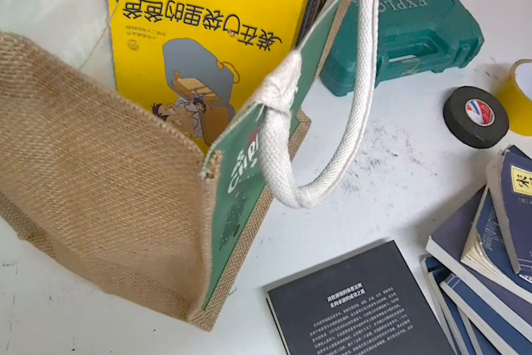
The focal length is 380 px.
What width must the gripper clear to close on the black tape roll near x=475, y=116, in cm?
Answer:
8.5 cm wide.
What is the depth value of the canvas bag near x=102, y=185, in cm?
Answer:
Roughly 17.7 cm.
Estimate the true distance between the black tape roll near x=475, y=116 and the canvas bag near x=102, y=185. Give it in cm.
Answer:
approx 46.4 cm
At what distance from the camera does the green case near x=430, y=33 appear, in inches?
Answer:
The green case near x=430, y=33 sits about 20.4 in away.
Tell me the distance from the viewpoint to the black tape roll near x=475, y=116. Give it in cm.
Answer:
Estimated at 50.6 cm.
